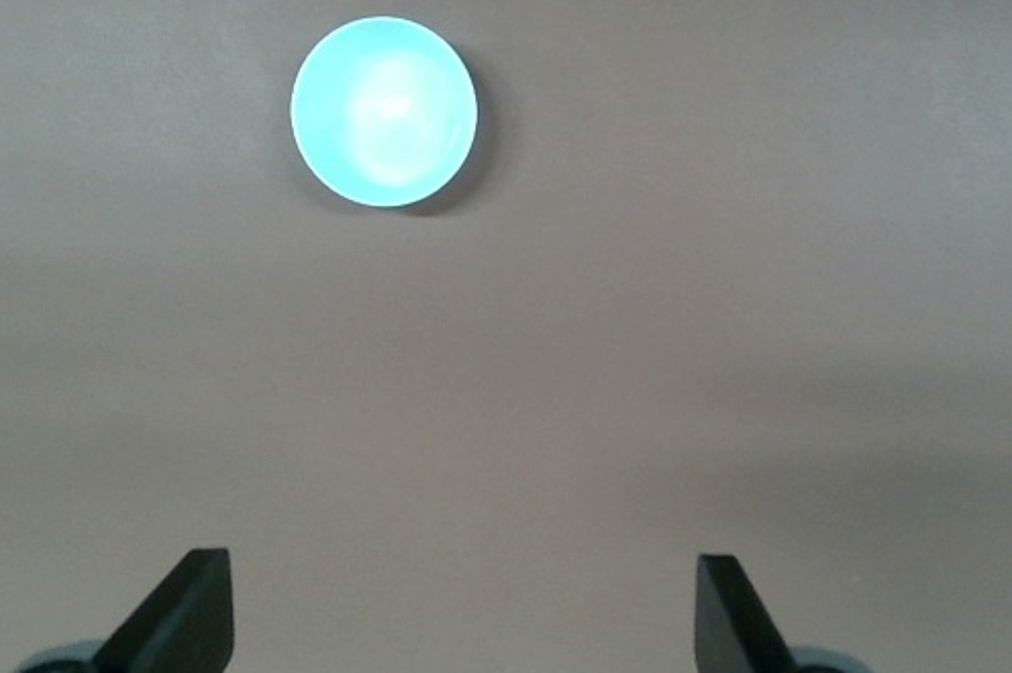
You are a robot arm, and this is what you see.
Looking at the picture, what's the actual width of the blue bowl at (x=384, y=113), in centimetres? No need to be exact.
12 centimetres
